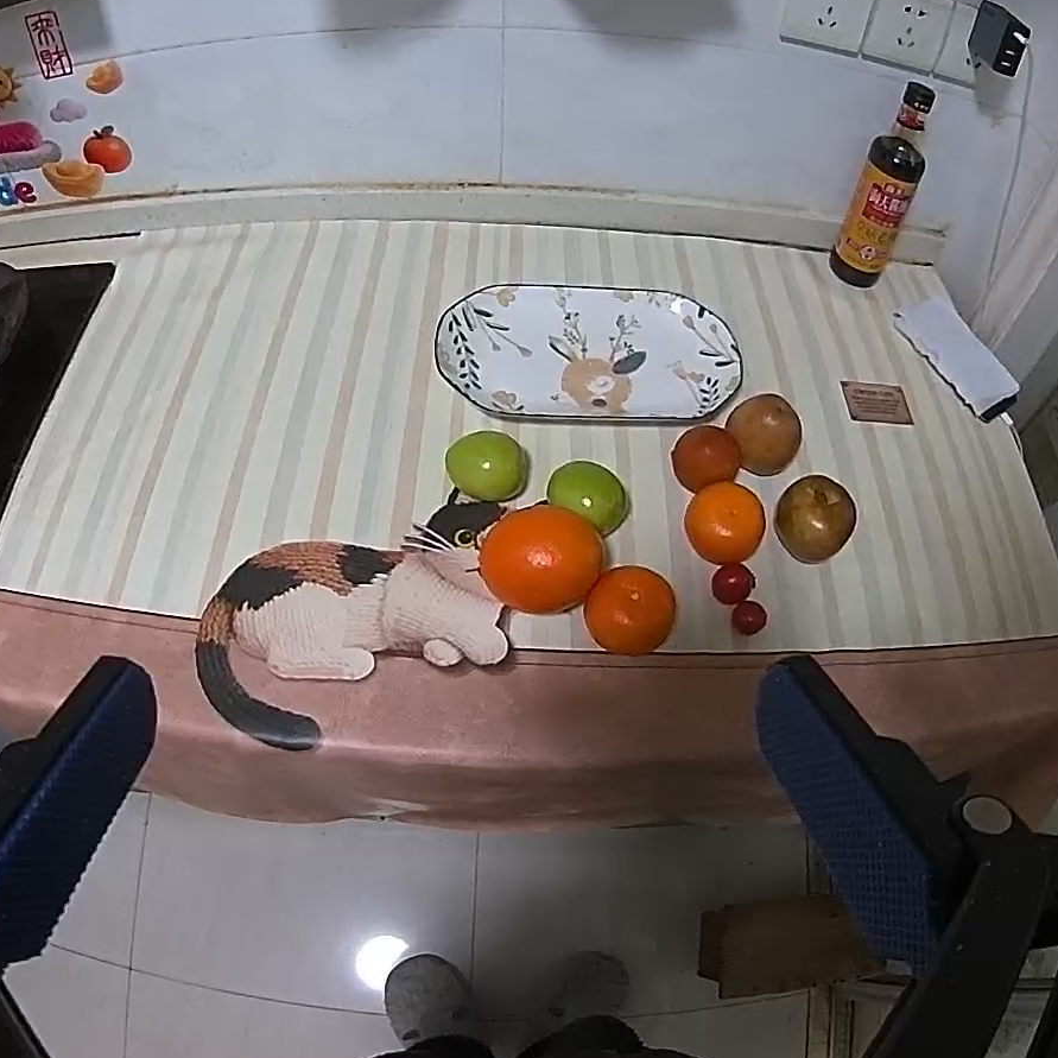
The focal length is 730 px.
Identify which is larger in the physical world, the large orange @ (722, 517) or the flower-and-deer patterned plate @ (531, 350). -> the flower-and-deer patterned plate
In this photo, which way must the large orange @ (722, 517) travel vertically to reach the dark bottle @ (894, 163): up or down? -> up
Compared with the flower-and-deer patterned plate @ (531, 350), is the dark bottle @ (894, 163) down or up in the picture? -> up
Holding the camera still, in which sideways direction must the large orange @ (722, 517) be moved to be centred in the image? -> left
For a robot that picked up the dark bottle @ (894, 163), which way would it carry it to reach the flower-and-deer patterned plate @ (531, 350), left or right in the frame? -> left
